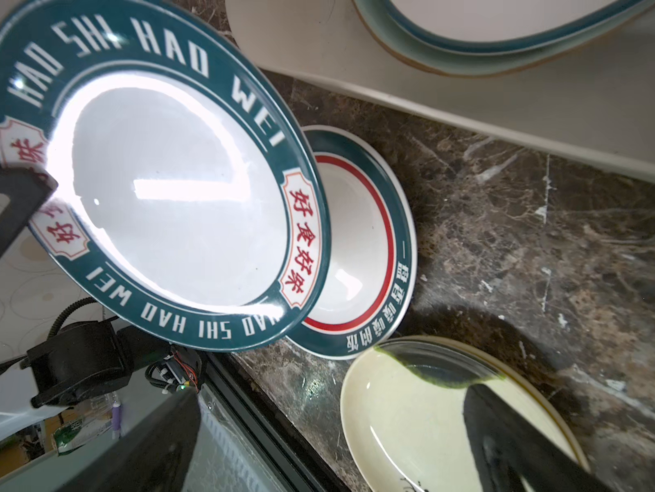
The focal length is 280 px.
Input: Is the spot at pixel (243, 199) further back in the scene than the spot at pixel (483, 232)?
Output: no
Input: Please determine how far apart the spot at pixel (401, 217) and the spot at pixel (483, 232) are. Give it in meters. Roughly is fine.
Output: 0.05m
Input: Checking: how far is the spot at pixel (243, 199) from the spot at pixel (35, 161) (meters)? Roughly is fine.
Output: 0.11m
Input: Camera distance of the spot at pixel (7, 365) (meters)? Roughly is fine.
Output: 0.33m
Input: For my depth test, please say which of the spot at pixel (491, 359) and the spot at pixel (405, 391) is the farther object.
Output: the spot at pixel (405, 391)
